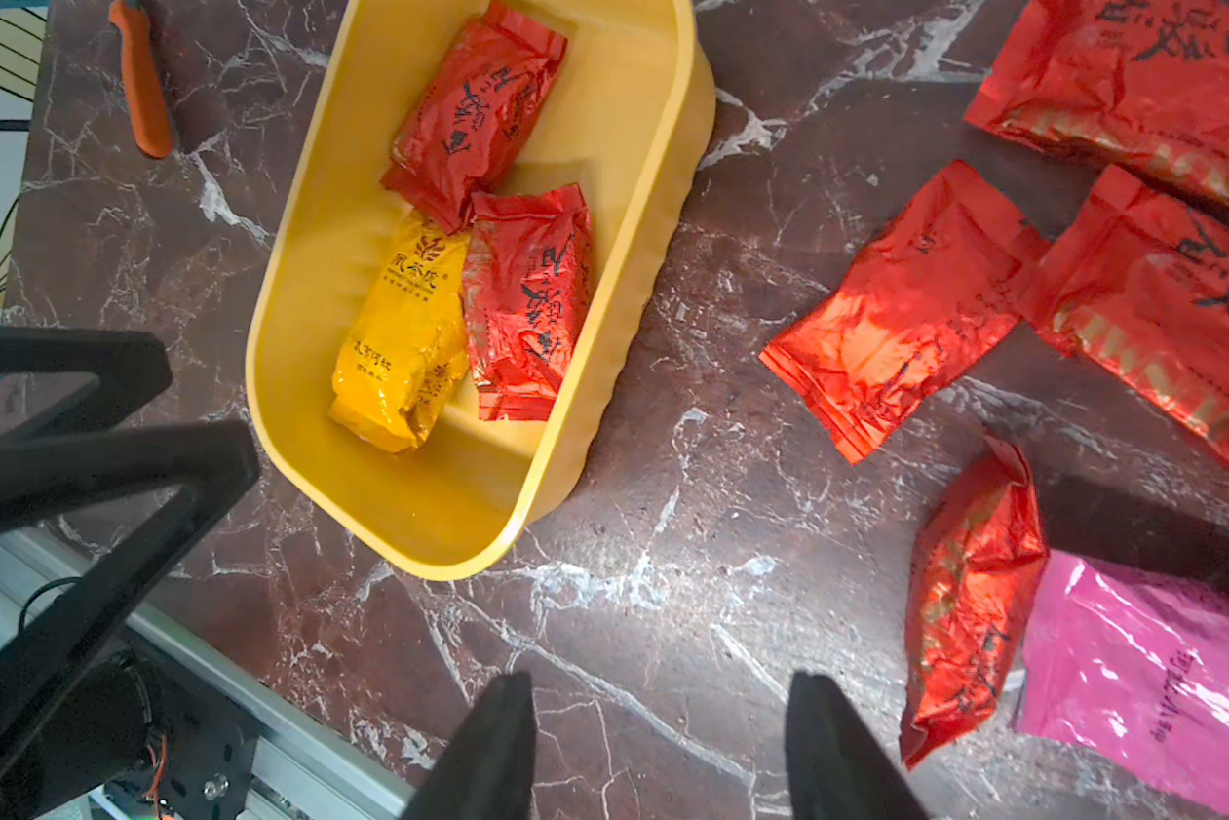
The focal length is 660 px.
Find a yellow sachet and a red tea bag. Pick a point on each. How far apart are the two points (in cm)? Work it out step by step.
Yellow sachet: at (403, 359), depth ≈ 29.4 cm
Red tea bag: at (922, 306), depth ≈ 23.0 cm
Gap across the image ≈ 20.7 cm
Depth gap = 29.4 - 23.0 = 6.4 cm
Total distance = √(gap across the image² + depth gap²) = √(20.7² + 6.4²) = 21.7 cm
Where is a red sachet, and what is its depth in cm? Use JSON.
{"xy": [1156, 294], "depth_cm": 20.1}
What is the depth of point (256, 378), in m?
0.300
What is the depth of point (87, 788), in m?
0.376
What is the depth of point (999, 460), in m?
0.218
